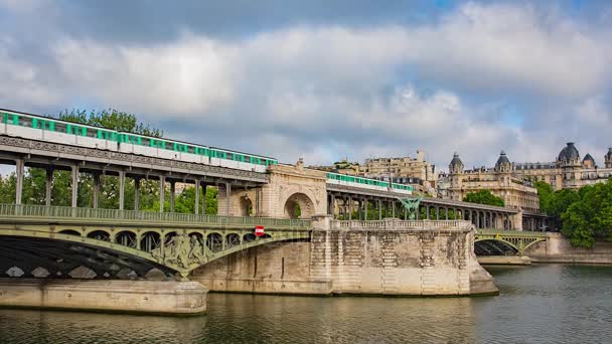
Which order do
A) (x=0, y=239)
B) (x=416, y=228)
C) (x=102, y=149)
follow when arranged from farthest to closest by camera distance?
(x=416, y=228), (x=102, y=149), (x=0, y=239)

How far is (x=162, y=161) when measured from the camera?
52344 mm

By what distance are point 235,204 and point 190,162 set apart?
48.5 ft

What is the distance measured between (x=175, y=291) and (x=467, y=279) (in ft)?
86.6

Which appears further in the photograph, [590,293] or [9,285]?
[590,293]

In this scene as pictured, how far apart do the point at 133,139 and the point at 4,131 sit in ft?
40.5

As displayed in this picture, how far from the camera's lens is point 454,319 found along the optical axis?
157ft

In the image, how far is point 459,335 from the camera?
42312 mm

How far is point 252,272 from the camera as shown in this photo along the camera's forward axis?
63.5 metres

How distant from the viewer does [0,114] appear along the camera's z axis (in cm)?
4219

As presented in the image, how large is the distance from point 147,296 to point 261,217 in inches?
692

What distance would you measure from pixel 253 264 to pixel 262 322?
56.8 feet

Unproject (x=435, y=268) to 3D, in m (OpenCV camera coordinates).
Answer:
(11.54, 8.57, 59.09)

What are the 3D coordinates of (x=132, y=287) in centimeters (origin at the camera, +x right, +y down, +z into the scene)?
(-1245, 826, 4750)

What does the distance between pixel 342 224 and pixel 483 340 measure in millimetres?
24422

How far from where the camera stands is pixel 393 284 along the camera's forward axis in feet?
196

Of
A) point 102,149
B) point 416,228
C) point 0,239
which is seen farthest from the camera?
point 416,228

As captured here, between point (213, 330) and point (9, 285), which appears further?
point (9, 285)

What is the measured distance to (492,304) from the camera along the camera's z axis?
5597 centimetres

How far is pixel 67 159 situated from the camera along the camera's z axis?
44.6 m

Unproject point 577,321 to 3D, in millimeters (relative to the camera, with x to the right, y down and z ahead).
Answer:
(19730, 10872, 48188)

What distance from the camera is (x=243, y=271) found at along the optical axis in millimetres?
63875

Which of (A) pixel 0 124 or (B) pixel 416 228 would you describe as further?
(B) pixel 416 228
